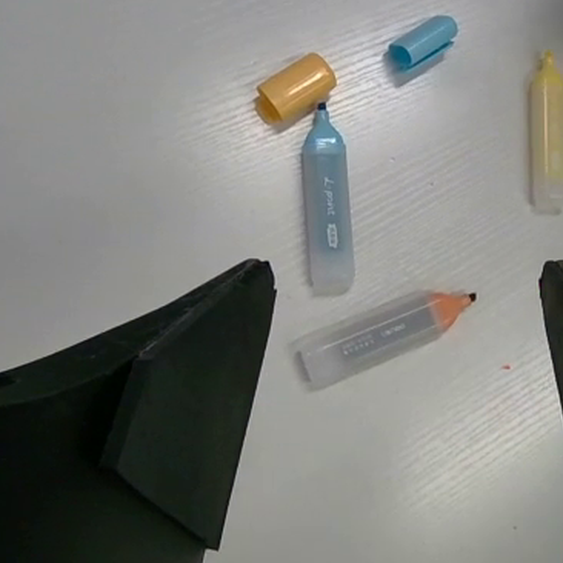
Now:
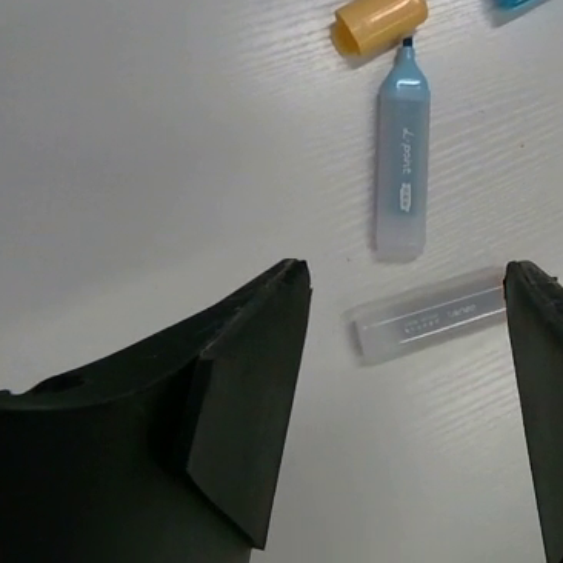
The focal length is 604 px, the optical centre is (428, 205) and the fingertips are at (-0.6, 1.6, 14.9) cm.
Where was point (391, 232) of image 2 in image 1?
[324, 267]
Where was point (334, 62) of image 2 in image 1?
[261, 129]
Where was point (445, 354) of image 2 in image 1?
[387, 373]
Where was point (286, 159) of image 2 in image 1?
[225, 215]
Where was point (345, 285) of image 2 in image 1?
[287, 320]
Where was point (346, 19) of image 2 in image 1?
[268, 92]
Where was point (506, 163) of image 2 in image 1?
[420, 200]
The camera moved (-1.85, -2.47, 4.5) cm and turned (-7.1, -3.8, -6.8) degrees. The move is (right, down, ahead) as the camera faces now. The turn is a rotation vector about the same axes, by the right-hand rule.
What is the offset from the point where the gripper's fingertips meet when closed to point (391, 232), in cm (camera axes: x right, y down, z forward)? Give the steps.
Match in image 1: (324, 267)
Lens distortion: small
Corrected for the turn = (324, 267) rotated by (7.1, 3.8, 6.8) degrees = (363, 182)
Parallax in y = 182 - 232 = -50 px
Pixels from centre = 182 - 205 = -23 px
Depth = (focal length · move down - pixels from centre · move ahead) / parallax = (604 · (-2.47) - (-23) · 4.5) / (-50) = (-1491.88 - (-103.5)) / (-50) = -1388.38 / (-50) = 27.8 cm
Right of the camera = (x - centre x) · depth / focal length = (391 - 428) · 27.8 / 604 = -1.7 cm
Down from the camera = (y - centre y) · depth / focal length = (232 - 205) · 27.8 / 604 = 1.2 cm
Offset = (right, down, depth) - fingertips = (-1.7, 1.2, 27.8) - (-0.6, 1.6, 14.9) = (-1.1, -0.4, 12.9) cm
Between the fingers? no
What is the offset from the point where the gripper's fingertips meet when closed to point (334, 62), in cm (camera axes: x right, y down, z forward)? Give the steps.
Match in image 1: (261, 129)
Lens distortion: small
Corrected for the turn = (261, 129) rotated by (7.1, 3.8, 6.8) degrees = (314, 36)
Parallax in y = 36 - 62 = -26 px
Pixels from centre = 36 - 205 = -169 px
Depth = (focal length · move down - pixels from centre · move ahead) / parallax = (604 · (-2.47) - (-169) · 4.5) / (-26) = (-1491.88 - (-760.5)) / (-26) = -731.38 / (-26) = 28.1 cm
Right of the camera = (x - centre x) · depth / focal length = (334 - 428) · 28.1 / 604 = -4.4 cm
Down from the camera = (y - centre y) · depth / focal length = (62 - 205) · 28.1 / 604 = -6.7 cm
Offset = (right, down, depth) - fingertips = (-4.4, -6.7, 28.1) - (-0.6, 1.6, 14.9) = (-3.8, -8.3, 13.2) cm
Between the fingers? no
